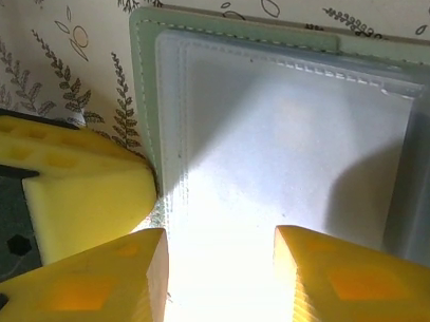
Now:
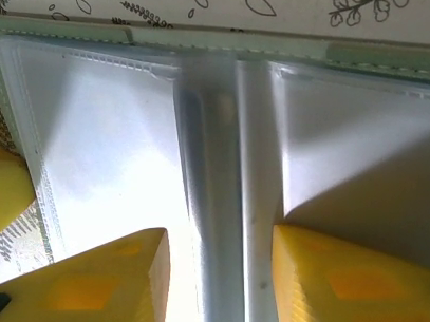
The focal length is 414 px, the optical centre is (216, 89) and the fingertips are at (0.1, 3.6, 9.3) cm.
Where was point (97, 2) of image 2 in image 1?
[290, 5]
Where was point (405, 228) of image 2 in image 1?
out of view
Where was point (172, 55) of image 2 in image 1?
[399, 70]
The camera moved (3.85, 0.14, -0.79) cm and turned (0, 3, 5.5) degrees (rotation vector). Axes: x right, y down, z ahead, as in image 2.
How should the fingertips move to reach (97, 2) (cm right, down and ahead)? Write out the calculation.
Match in image 1: (290, 5)
Lens distortion: small
Without the rotation = (290, 5) rotated by (0, -3, -5.5) degrees = (260, 0)
Disparity in x = 260 - 97 = 163 px
Pixels from centre = 260 - 216 = 44 px
Depth = (focal length * move right - pixels from centre * move ahead) / disparity = (414 * 3.85 - 44 * (-0.79)) / 163 = (1593.9 - (-34.76)) / 163 = 1628.66 / 163 = 10.0 cm
Right of the camera = (x - centre x) * depth / focal length = (97 - 216) * 10.0 / 414 = -2.9 cm
Down from the camera = (y - centre y) * depth / focal length = (2 - 89) * 10.0 / 414 = -2.1 cm
Offset = (right, down, depth) - fingertips = (-2.9, -2.1, 10.0) - (0.1, 3.6, 9.3) = (-3.0, -5.7, 0.7) cm
Between the fingers? no
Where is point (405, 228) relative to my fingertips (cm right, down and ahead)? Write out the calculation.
Match in image 1: out of view, so can't triangulate
Depth by eye: about 7.6 cm
Right of the camera = (x - centre x) * depth / focal length = (405 - 216) * 7.6 / 414 = 3.5 cm
Down from the camera = (y - centre y) * depth / focal length = (228 - 89) * 7.6 / 414 = 2.6 cm
Offset = (right, down, depth) - fingertips = (3.5, 2.6, 7.6) - (0.1, 3.6, 9.3) = (3.4, -1.0, -1.7) cm
Between the fingers? maybe
